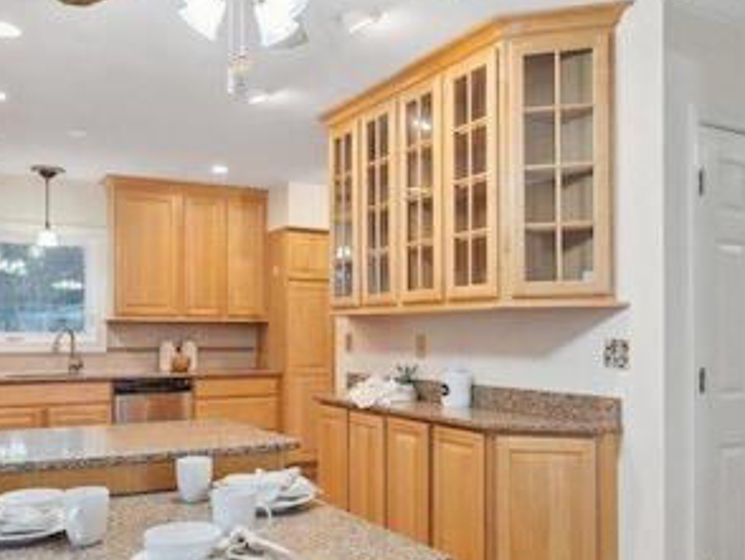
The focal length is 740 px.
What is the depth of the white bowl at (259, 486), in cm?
175.9
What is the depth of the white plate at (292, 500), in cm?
173.9
